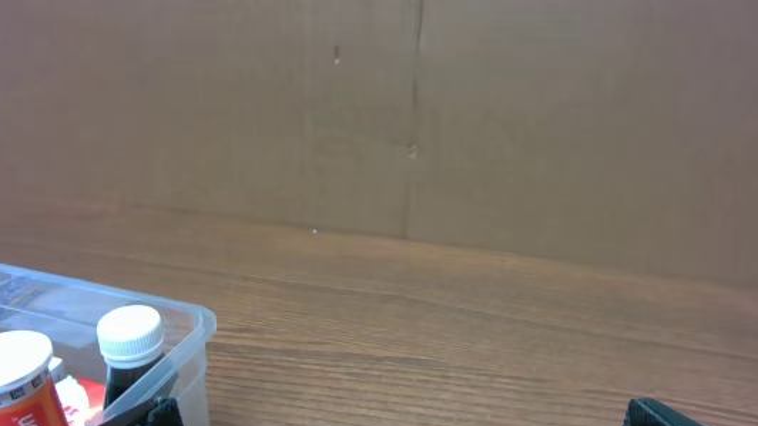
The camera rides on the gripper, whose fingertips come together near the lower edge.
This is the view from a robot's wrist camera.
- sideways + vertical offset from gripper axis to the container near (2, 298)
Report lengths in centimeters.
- To line the gripper up with the container near (2, 298) in its own frame, it should move 28.2 cm to the left and 9.3 cm down.
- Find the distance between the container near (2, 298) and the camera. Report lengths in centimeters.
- Seen from the camera, the container near (2, 298) lies at a depth of 32.7 cm.
